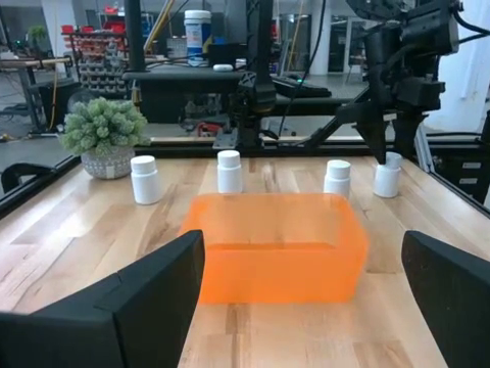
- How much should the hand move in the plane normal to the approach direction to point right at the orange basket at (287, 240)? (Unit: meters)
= right by 0.005, then down by 0.167
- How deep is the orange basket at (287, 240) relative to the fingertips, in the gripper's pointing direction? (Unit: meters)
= 0.301
